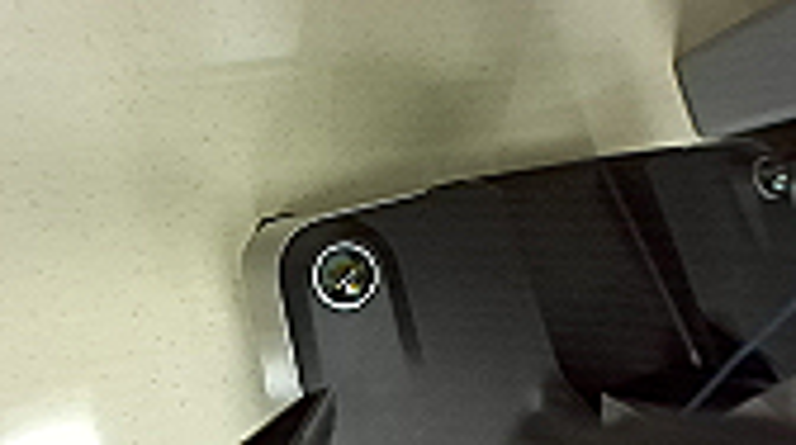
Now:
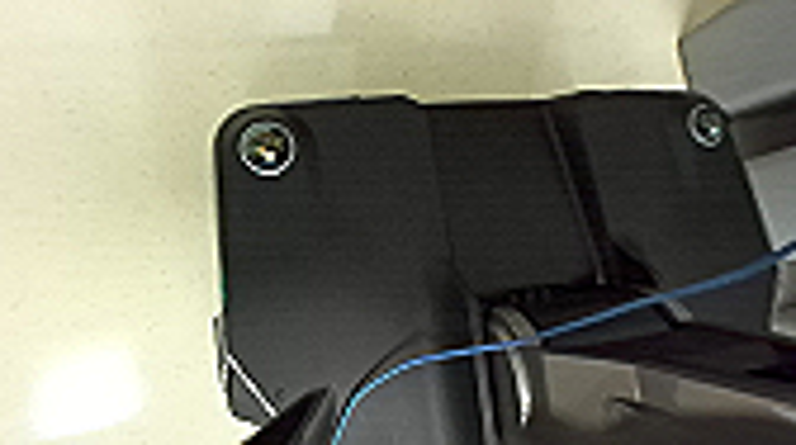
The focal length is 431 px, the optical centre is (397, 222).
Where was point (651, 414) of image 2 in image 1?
out of view
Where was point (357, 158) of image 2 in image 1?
[442, 268]
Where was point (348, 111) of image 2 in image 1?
[422, 207]
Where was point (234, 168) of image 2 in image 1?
[305, 304]
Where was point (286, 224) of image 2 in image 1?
[375, 365]
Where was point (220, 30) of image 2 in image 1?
[211, 90]
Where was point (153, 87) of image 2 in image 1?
[140, 165]
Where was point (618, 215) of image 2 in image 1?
[707, 290]
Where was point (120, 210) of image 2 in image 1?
[116, 319]
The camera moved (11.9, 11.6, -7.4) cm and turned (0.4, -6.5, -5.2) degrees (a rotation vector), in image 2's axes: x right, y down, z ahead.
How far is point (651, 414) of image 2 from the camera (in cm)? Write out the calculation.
Match in image 1: out of view, so can't triangulate
Depth ≈ 25.2 cm
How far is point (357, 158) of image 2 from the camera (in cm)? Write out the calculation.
Match in image 1: (442, 268)
Lens distortion: small
Without the rotation = (442, 268) rotated by (-0.4, 6.5, 5.2) degrees = (488, 278)
Disparity in x = 488 − 357 = 131 px
Pixels from centre = 488 − 397 = 91 px
Depth = (focal length × move right − pixels from centre × move ahead) / disparity = (431 × 11.9 − 91 × (-7.4)) / 131 = (5128.9 − (-673.4)) / 131 = 5802.3 / 131 = 44.3 cm
